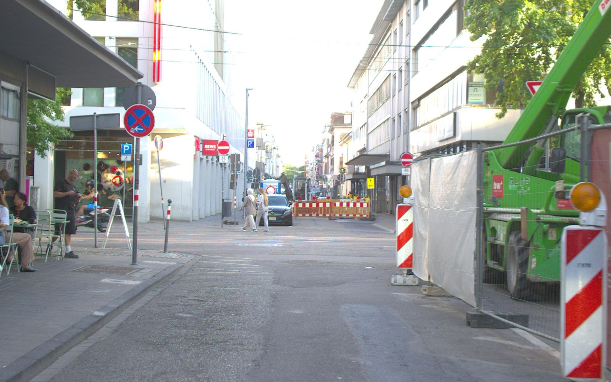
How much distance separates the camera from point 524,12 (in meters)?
37.1

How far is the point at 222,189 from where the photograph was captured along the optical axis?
2478 inches

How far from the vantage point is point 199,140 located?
157ft

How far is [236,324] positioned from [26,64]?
8.44 m

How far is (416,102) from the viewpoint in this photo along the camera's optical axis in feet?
219

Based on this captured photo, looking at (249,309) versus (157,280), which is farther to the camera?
(157,280)

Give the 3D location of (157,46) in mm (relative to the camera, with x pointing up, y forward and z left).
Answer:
(5679, 44296, 5954)

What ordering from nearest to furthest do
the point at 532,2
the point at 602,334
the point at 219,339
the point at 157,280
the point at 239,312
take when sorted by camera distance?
the point at 602,334 < the point at 219,339 < the point at 239,312 < the point at 157,280 < the point at 532,2

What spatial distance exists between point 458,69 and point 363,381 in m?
41.0

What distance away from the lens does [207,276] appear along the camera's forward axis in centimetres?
1885

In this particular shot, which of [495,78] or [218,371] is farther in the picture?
[495,78]

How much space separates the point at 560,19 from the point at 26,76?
2452 centimetres

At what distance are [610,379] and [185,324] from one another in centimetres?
607

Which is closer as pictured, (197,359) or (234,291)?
(197,359)

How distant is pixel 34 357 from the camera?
9.33 m

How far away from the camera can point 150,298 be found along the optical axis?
15.2 m

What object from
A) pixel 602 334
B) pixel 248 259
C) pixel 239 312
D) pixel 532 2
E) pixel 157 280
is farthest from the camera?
pixel 532 2

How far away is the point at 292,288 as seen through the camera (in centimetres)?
1661

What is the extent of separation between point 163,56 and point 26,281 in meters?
28.5

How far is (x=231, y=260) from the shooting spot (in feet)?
76.1

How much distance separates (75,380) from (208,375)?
108 cm

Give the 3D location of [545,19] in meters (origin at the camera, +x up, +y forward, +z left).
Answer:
(5.90, 38.80, -8.63)

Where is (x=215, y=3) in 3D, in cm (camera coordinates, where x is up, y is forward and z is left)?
(910, 5450, 440)
